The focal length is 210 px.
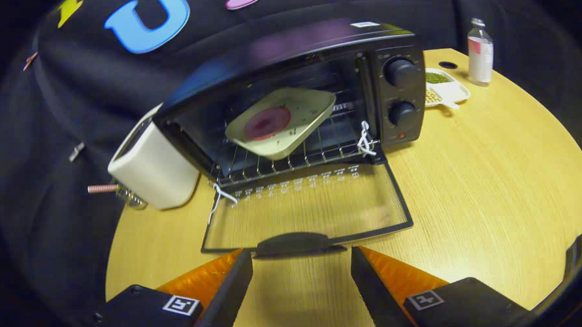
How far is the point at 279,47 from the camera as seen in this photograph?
0.717 feet

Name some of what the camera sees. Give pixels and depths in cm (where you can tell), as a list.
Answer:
- dish (445,89): 32.3 cm
- wire rack (293,160)
- pale square plate (291,119): 28.8 cm
- tabletop (494,171)
- white container (155,168): 31.6 cm
- small bottle (480,51)

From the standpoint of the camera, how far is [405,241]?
0.20 m

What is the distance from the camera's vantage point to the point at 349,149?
0.26 meters

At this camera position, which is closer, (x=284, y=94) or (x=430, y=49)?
(x=284, y=94)

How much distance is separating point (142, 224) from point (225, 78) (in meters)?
0.46

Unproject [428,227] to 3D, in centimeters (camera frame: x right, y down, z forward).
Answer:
(15.8, 8.4, 19.9)

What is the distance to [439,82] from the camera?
13.74 inches

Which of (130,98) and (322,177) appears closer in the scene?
(322,177)

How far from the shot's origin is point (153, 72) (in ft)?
1.89

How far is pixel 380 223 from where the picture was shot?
0.23m

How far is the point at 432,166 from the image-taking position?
0.819ft

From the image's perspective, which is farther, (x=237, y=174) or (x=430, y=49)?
(x=430, y=49)

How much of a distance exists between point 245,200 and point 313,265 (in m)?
0.16

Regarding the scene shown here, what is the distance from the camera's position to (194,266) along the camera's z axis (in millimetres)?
280

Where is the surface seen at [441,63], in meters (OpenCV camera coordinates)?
(0.414, -0.322, 0.419)

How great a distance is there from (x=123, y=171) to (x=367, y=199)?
39.1 cm
